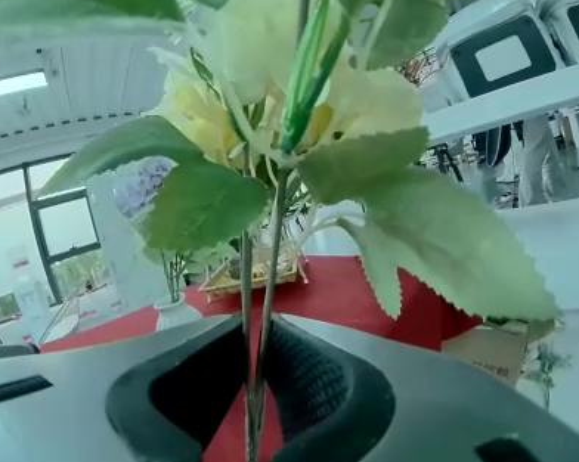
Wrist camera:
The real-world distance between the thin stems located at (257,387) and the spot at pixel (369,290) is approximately 32.5 centimetres.
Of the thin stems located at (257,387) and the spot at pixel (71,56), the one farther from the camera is the spot at pixel (71,56).
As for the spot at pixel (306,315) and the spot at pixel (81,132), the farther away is the spot at pixel (81,132).
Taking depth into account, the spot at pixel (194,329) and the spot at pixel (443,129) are 54.2 centimetres apart.
